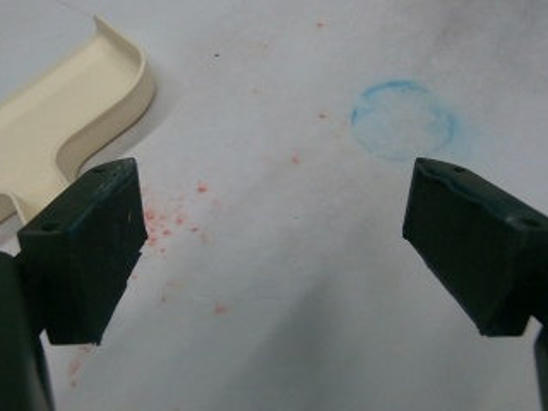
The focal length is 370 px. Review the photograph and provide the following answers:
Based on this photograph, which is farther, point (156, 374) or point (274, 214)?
point (274, 214)

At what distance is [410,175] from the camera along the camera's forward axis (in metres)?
0.16

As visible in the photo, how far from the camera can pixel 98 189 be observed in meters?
0.09

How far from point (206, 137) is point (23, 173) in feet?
0.36

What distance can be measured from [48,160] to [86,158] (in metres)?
0.03

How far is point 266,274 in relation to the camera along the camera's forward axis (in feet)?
0.49

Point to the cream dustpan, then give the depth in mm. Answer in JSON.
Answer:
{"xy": [2, 129], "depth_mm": 225}

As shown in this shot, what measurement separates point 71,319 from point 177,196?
10.5cm

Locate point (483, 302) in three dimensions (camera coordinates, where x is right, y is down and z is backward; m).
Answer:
(0.045, 0.021, -0.082)

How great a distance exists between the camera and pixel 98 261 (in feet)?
0.26

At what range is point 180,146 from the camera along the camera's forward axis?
19.2 cm

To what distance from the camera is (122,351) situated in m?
0.14

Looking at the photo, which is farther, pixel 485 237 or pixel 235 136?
pixel 235 136

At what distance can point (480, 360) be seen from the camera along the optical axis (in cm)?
12.3

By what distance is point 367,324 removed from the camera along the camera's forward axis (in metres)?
0.13

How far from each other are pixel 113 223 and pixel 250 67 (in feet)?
0.50

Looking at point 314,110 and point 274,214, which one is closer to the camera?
point 274,214

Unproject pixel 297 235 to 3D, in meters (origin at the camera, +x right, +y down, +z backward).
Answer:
(0.009, 0.012, -0.156)
